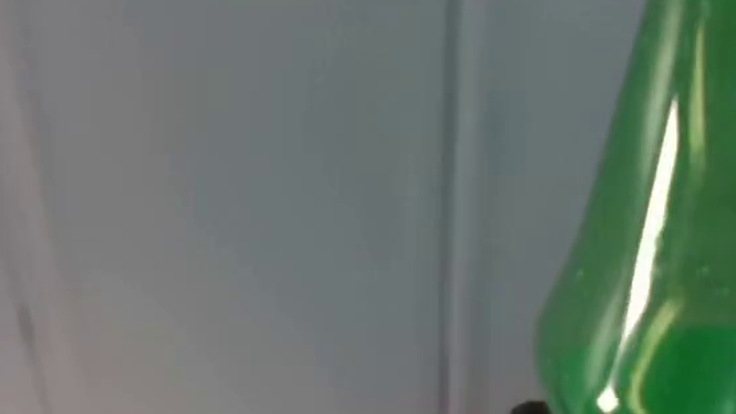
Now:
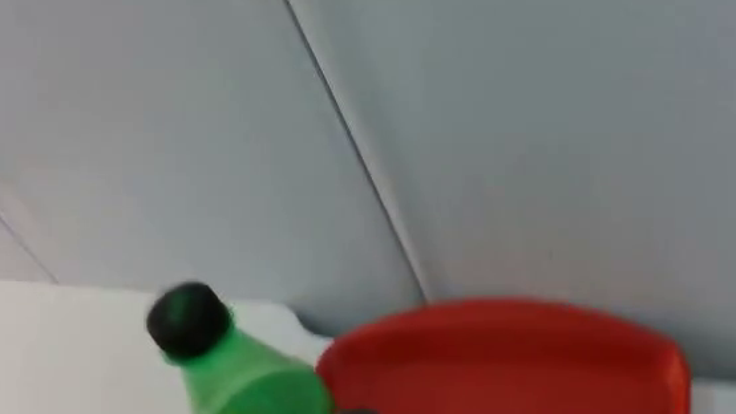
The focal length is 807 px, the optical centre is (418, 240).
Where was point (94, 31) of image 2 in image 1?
[269, 216]
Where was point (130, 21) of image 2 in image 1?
[309, 216]
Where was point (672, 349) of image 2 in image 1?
out of view
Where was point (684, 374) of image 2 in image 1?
out of view
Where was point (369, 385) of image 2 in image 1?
out of view
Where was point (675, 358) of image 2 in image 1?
out of view
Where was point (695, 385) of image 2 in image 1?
out of view
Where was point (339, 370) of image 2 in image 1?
out of view
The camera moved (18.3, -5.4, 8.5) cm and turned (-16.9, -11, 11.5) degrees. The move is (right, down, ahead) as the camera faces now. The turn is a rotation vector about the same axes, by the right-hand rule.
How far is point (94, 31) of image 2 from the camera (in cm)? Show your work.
Same point in image 1: (269, 216)
Lens distortion: small
Corrected for the turn = (269, 216) rotated by (16.9, 11, -11.5) degrees = (396, -12)
Parallax in x = 396 − 94 = 302 px
Pixels from centre = 396 − 418 = -22 px
Depth = (focal length × move right − pixels from centre × move ahead) ÷ parallax = (807 × 18.3 − (-22) × 8.5) ÷ 302 = (14768.1 − (-187)) ÷ 302 = 14955.1 ÷ 302 = 49.5 cm
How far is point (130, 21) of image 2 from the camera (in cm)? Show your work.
Same point in image 1: (309, 216)
Lens distortion: small
Corrected for the turn = (309, 216) rotated by (16.9, 11, -11.5) degrees = (436, -22)
Parallax in x = 436 − 130 = 306 px
Pixels from centre = 436 − 418 = 18 px
Depth = (focal length × move right − pixels from centre × move ahead) ÷ parallax = (807 × 18.3 − 18 × 8.5) ÷ 306 = (14768.1 − 153) ÷ 306 = 14615.1 ÷ 306 = 47.8 cm
